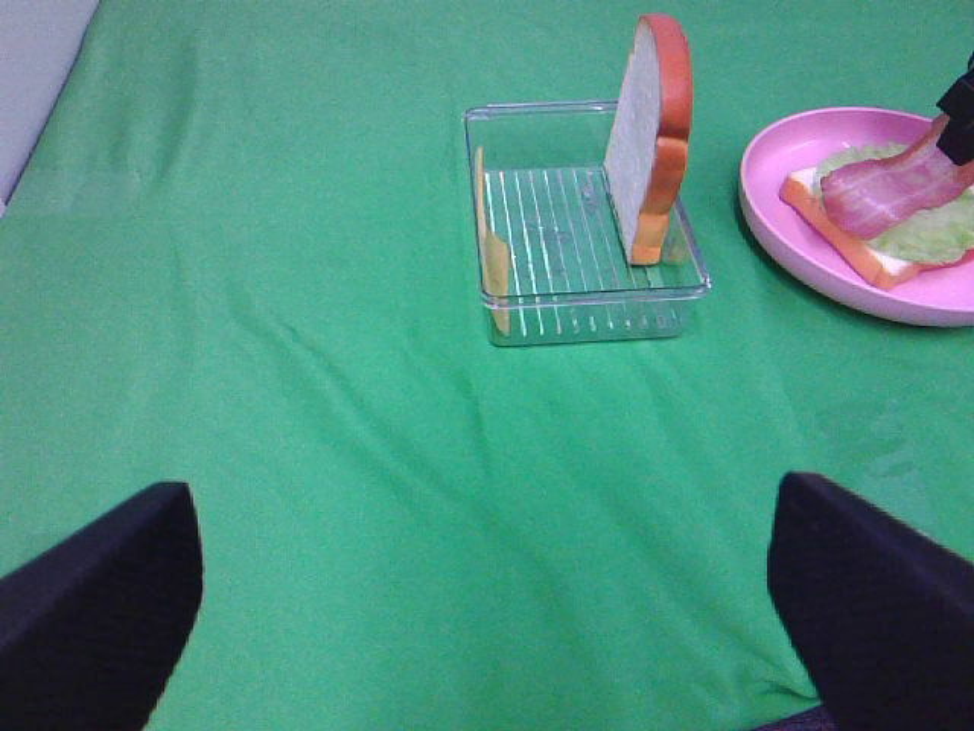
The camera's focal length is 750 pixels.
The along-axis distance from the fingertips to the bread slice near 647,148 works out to 0.36 meters.
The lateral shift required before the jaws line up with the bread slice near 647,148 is 0.10 meters right.
